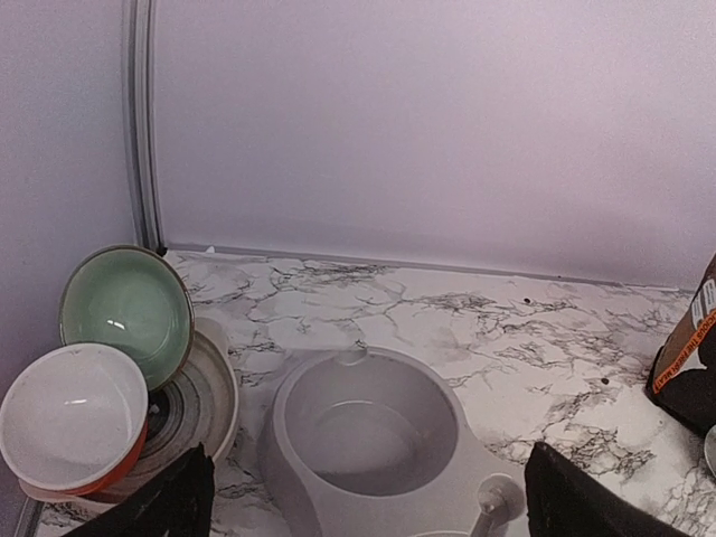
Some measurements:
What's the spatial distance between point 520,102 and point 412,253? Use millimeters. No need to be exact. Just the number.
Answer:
262
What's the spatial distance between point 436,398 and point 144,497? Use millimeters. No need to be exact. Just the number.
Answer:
243
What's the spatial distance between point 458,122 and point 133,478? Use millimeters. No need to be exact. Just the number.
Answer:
498
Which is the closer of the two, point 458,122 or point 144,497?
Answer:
point 144,497
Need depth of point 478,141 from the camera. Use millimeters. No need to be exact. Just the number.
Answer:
457
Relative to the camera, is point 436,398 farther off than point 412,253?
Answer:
Nope
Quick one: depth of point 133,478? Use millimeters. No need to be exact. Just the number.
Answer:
205
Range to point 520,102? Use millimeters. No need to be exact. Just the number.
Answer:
430
